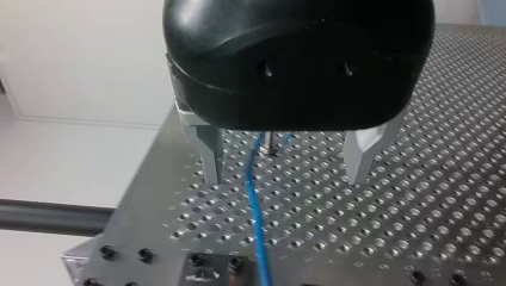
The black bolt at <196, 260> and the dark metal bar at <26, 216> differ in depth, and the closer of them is the black bolt.
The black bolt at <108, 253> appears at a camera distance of 28.5 centimetres.
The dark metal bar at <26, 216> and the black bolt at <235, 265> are 22.6 centimetres apart.
